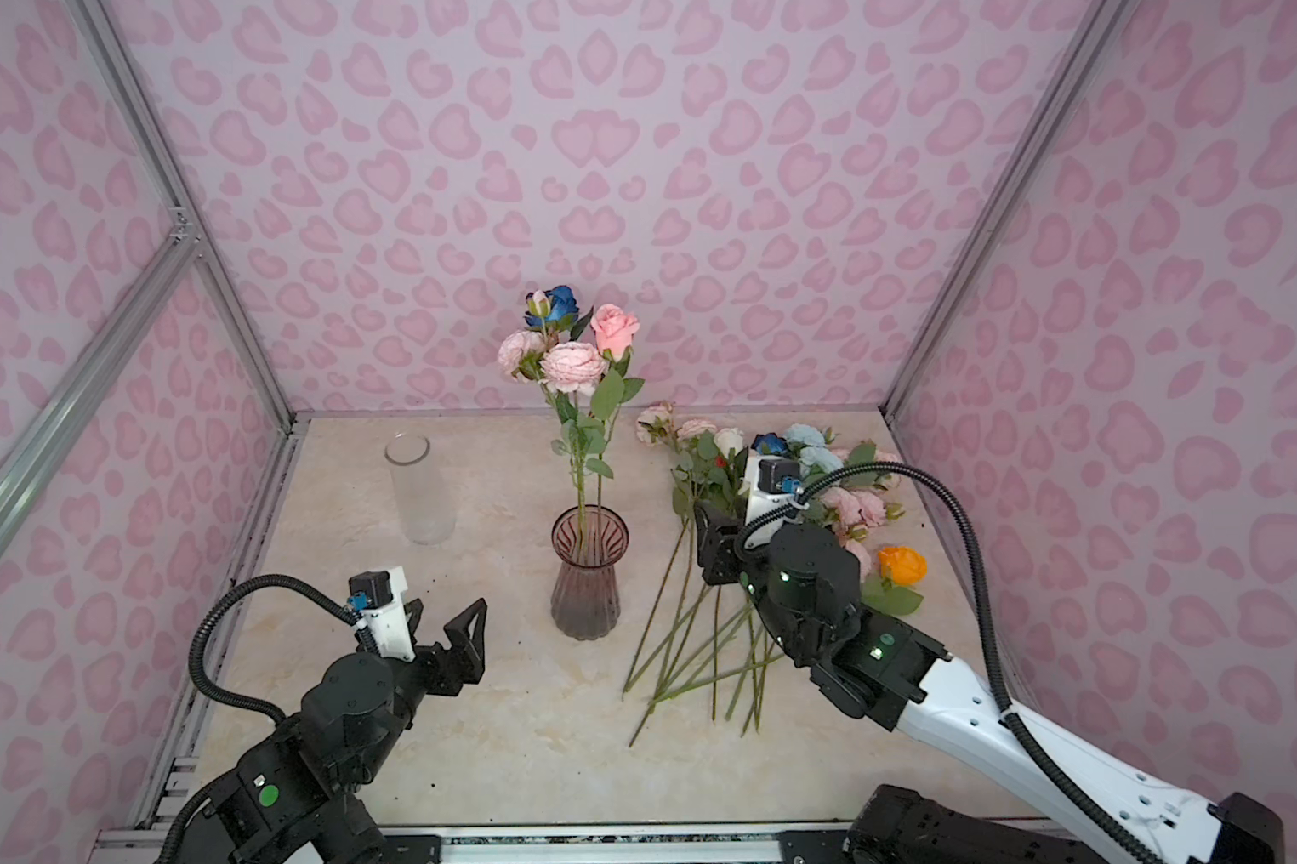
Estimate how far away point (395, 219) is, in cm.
97.5
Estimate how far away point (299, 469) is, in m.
1.167
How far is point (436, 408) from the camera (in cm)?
127.2
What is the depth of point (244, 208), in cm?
95.3
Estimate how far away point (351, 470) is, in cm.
116.7
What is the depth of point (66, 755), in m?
0.735
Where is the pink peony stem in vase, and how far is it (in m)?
(564, 367), 0.720 m
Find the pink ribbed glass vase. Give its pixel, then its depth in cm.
(589, 539), 84.8 cm
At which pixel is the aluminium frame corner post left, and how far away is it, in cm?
(139, 105), 81.5 cm
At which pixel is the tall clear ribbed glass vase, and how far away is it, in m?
(410, 449), 0.918 m
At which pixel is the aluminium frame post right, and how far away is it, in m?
(968, 265), 1.002 m
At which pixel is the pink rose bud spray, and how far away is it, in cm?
(657, 423), 116.7 cm
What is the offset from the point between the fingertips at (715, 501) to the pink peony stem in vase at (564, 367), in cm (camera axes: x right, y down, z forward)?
-17.6, -15.2, -1.8
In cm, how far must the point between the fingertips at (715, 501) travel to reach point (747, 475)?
10.1
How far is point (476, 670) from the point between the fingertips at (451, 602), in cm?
10.2
